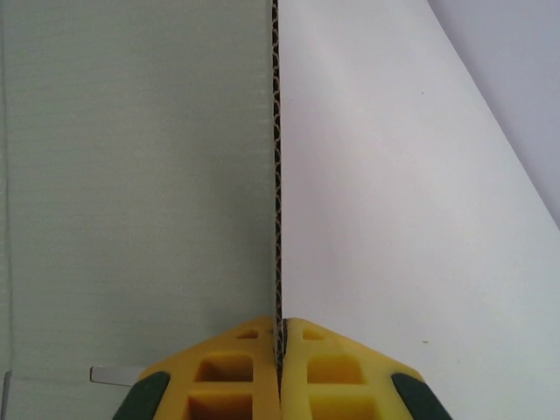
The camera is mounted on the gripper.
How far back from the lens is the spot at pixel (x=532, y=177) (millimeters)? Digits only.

406

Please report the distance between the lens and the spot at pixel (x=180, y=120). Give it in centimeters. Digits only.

11.6

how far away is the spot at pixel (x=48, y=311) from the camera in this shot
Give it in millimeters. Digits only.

123

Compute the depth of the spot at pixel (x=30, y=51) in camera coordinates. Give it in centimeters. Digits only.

12.6

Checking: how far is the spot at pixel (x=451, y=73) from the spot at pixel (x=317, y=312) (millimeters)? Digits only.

313

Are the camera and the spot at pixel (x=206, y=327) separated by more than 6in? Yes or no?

no

